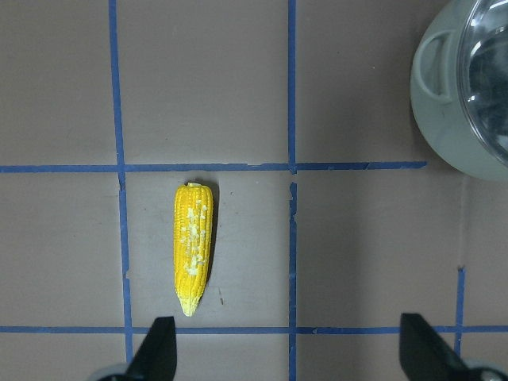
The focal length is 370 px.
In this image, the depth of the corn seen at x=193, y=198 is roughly 47.8 cm.
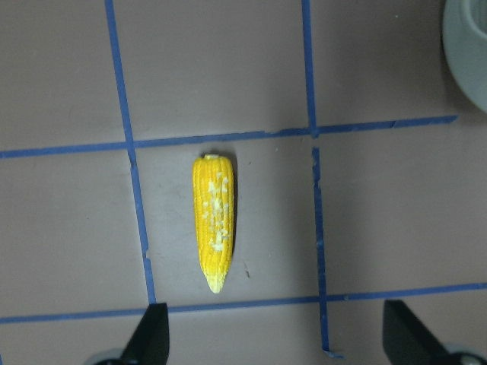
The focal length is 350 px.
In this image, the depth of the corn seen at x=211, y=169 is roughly 42.7 cm.
